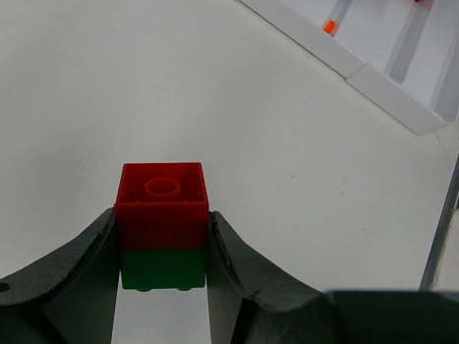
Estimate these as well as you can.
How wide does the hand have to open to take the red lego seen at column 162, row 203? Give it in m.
0.031 metres.
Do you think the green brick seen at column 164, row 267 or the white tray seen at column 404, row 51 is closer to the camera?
The green brick.
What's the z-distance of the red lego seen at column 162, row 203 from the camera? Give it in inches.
5.1 inches.
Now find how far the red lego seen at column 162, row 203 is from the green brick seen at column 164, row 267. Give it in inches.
1.1 inches.
